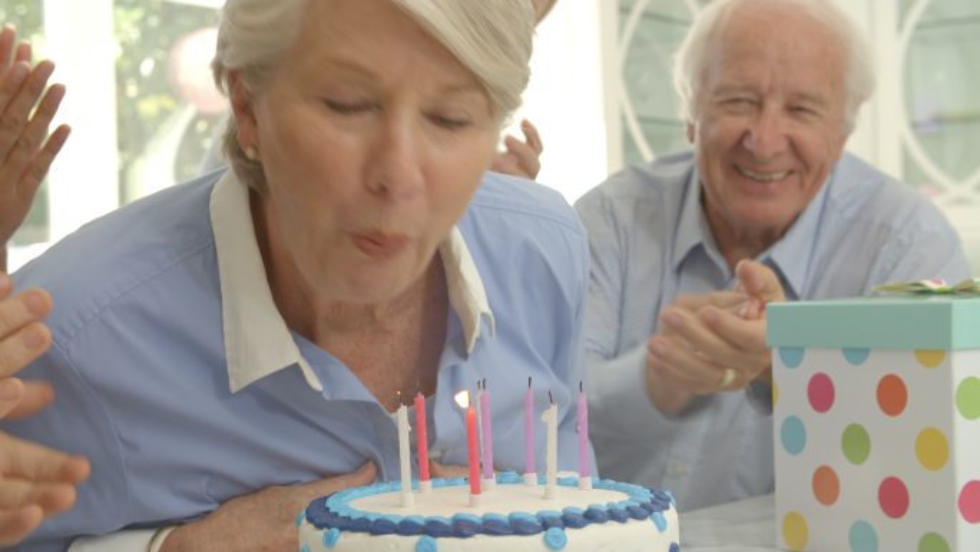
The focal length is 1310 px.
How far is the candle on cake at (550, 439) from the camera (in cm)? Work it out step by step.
Opposite edges: (550, 392), (549, 499)
True size ≈ 8.1 cm
Size in pixels = sqrt((550 - 549)^2 + (499 - 392)^2) = 107 px
Distance = focal length * true size / size in pixels = 1310 * 8.1 / 107 = 99.2 cm
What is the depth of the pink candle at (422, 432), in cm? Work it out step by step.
Opposite edges: (419, 392), (424, 482)
True size ≈ 6.9 cm
Size in pixels = sqrt((424 - 419)^2 + (482 - 392)^2) = 90 px
Distance = focal length * true size / size in pixels = 1310 * 6.9 / 90 = 100.4 cm
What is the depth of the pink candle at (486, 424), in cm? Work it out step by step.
Opposite edges: (483, 379), (488, 481)
True size ≈ 8.0 cm
Size in pixels = sqrt((488 - 483)^2 + (481 - 379)^2) = 102 px
Distance = focal length * true size / size in pixels = 1310 * 8.0 / 102 = 102.7 cm
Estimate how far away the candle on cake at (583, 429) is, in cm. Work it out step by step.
Opposite edges: (581, 383), (585, 490)
True size ≈ 8.6 cm
Size in pixels = sqrt((585 - 581)^2 + (490 - 383)^2) = 107 px
Distance = focal length * true size / size in pixels = 1310 * 8.6 / 107 = 105.3 cm
